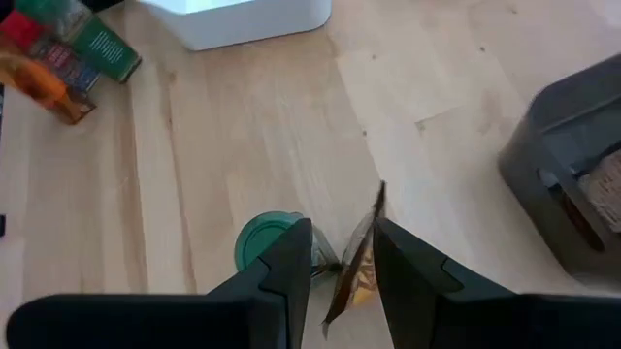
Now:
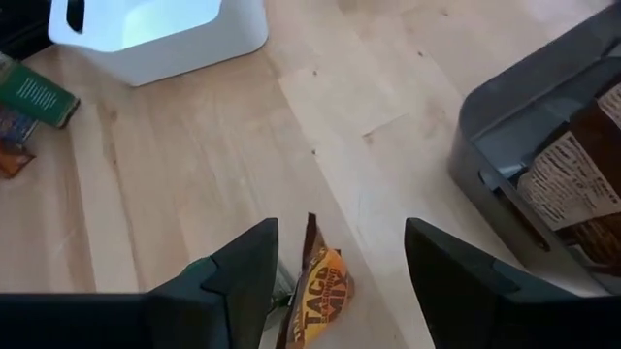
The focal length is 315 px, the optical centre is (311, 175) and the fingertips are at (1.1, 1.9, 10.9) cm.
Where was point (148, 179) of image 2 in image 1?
[201, 141]
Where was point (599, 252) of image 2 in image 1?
out of view
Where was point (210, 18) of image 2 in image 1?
out of view
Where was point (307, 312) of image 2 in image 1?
[359, 276]
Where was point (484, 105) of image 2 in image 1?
[556, 101]
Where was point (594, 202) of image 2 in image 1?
out of view
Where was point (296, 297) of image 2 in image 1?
[354, 264]
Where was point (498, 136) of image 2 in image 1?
[564, 135]
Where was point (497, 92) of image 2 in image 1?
[571, 90]
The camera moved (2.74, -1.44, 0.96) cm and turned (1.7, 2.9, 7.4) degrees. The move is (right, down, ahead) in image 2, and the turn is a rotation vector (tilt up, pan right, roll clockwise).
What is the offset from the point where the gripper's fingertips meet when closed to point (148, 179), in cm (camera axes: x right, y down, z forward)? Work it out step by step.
Match in image 1: (201, 141)
Lens distortion: small
With the camera's turn undone = (201, 141) rotated by (-1.7, -2.9, -7.4) degrees = (180, 166)
Disparity in x = 180 - 148 = 32 px
Pixels from centre = 180 - 311 = -131 px
Depth = (focal length * move right - pixels from centre * move ahead) / disparity = (315 * 2.74 - (-131) * 0.96) / 32 = (863.1 - (-125.76)) / 32 = 988.86 / 32 = 30.9 cm
Right of the camera: about -16.1 cm
Down from the camera: about 0.5 cm
From the fingertips = (right, down, depth) - fingertips = (-16.1, 0.5, 30.9) - (1.1, 1.9, 10.9) = (-17.2, -1.4, 20.0) cm
Is that point where the fingertips would close? no
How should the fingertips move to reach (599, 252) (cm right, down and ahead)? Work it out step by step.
Match in image 1: out of view, so can't triangulate
Depth by eye: about 16.1 cm
Right of the camera: about 14.9 cm
Down from the camera: about 4.0 cm
From the fingertips = (right, down, depth) - fingertips = (14.9, 4.0, 16.1) - (1.1, 1.9, 10.9) = (13.8, 2.1, 5.2) cm
Is that point where the fingertips would close? no
